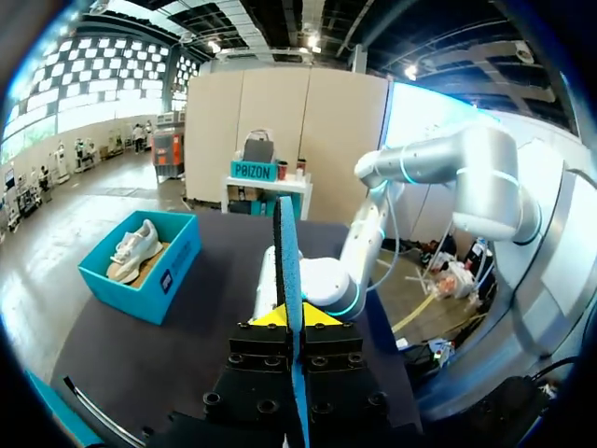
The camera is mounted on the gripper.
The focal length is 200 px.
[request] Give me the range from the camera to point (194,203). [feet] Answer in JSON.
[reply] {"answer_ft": 8.6}
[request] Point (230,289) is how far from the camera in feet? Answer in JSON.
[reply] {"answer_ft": 1.8}
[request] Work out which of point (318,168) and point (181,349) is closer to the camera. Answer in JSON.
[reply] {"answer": "point (181,349)"}
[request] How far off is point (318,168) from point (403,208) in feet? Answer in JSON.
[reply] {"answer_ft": 3.8}
